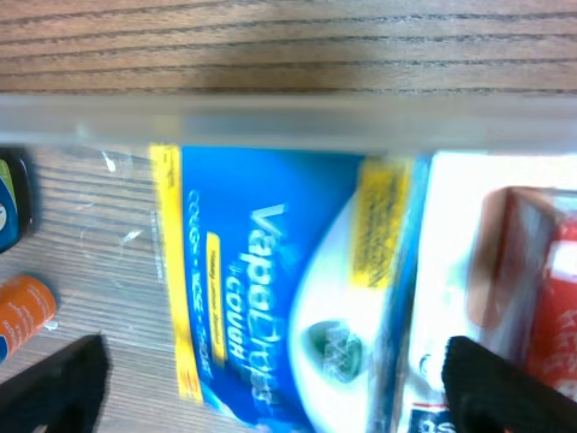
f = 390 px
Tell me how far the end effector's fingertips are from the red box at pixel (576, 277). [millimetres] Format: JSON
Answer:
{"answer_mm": 69}
